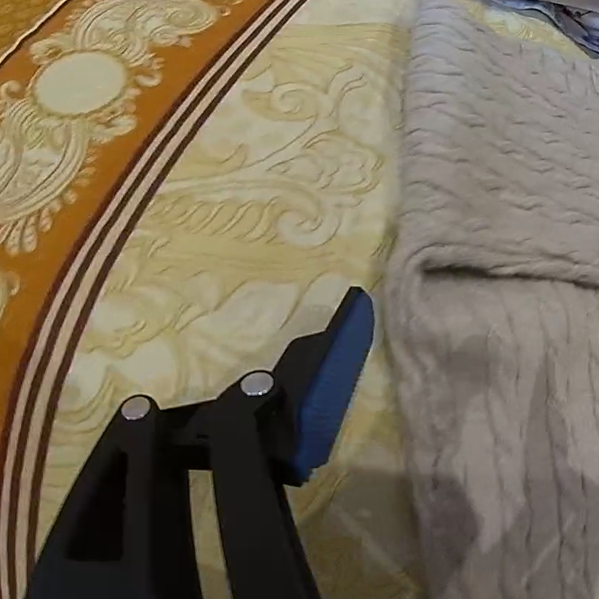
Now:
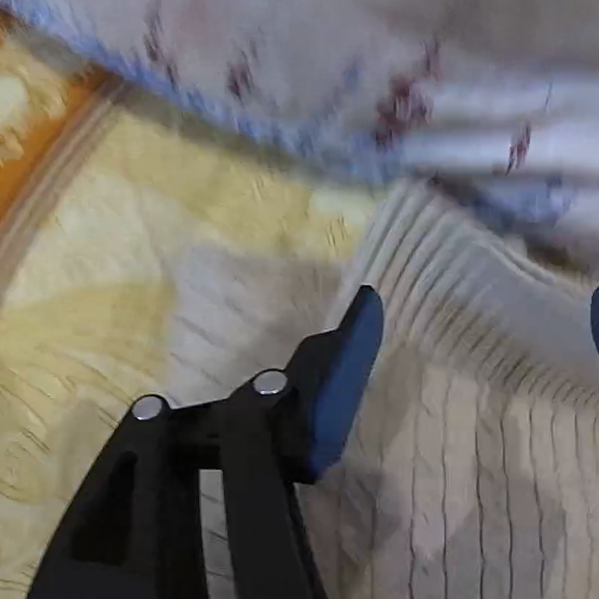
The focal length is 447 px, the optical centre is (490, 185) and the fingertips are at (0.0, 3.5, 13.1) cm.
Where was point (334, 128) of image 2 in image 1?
out of view
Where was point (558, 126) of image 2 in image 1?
out of view
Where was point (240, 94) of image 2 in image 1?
out of view
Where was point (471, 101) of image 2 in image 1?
out of view
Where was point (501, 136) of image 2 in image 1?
out of view
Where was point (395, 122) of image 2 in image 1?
out of view
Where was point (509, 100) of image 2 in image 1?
out of view
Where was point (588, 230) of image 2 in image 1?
out of view
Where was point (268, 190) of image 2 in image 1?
[458, 1]
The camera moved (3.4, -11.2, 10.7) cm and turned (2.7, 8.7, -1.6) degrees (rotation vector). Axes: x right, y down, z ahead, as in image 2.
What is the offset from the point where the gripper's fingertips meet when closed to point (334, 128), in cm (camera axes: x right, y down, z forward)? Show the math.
Same point in image 1: out of view, so can't triangulate
Depth by eye: about 17.2 cm
Right of the camera: about -6.3 cm
Down from the camera: about -2.3 cm
Offset = (right, down, depth) - fingertips = (-6.3, -2.3, 17.2) - (0.0, 3.5, 13.1) = (-6.3, -5.8, 4.1) cm
If I closed now, would that point be between the fingertips? no
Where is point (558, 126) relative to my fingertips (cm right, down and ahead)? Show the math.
Same point in image 1: out of view, so can't triangulate
Depth by eye: about 19.7 cm
Right of the camera = (x - centre x) * depth / focal length = (558 - 490) * 19.7 / 447 = 3.0 cm
Down from the camera = (y - centre y) * depth / focal length = (126 - 185) * 19.7 / 447 = -2.6 cm
Offset = (right, down, depth) - fingertips = (3.0, -2.6, 19.7) - (0.0, 3.5, 13.1) = (3.0, -6.1, 6.6) cm
If I closed now, would that point be between the fingertips? no
